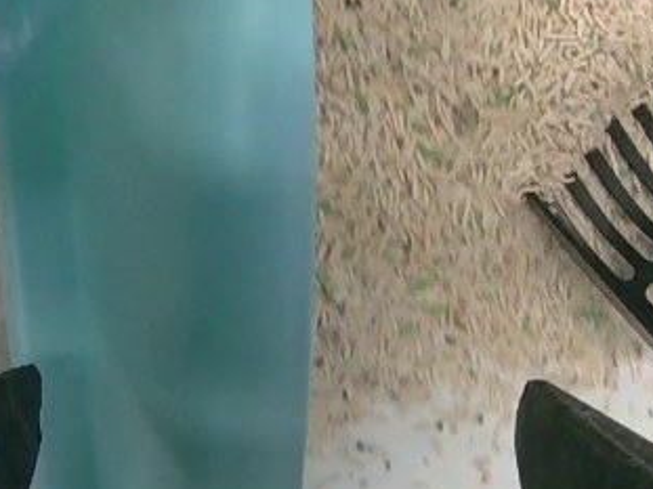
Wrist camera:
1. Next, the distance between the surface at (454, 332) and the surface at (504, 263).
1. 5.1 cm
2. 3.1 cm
2. 3.1 cm
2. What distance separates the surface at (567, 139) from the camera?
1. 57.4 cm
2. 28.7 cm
2. 28.7 cm
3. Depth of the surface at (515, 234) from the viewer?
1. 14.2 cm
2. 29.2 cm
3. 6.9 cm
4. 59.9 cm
2. 29.2 cm
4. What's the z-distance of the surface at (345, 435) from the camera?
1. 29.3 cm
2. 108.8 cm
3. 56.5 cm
1. 29.3 cm
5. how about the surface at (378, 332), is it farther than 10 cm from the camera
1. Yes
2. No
1. Yes
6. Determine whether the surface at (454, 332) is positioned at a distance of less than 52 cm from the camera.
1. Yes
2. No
1. Yes
